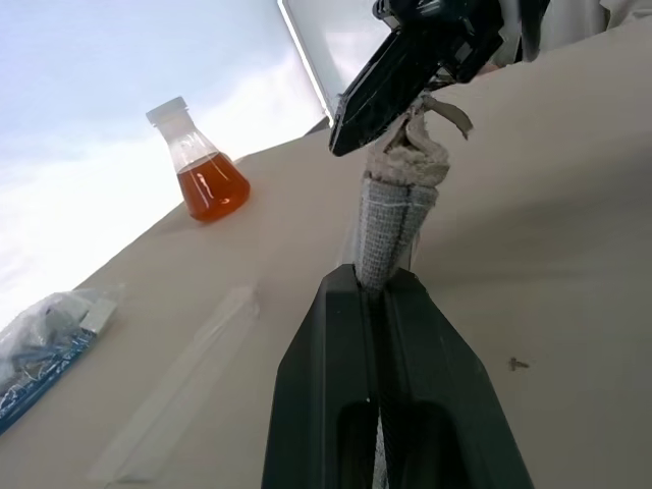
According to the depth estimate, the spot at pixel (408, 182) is 71 millimeters from the camera.
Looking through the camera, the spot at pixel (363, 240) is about 78 millimeters away.
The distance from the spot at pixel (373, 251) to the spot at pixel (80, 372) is 385 millimeters.
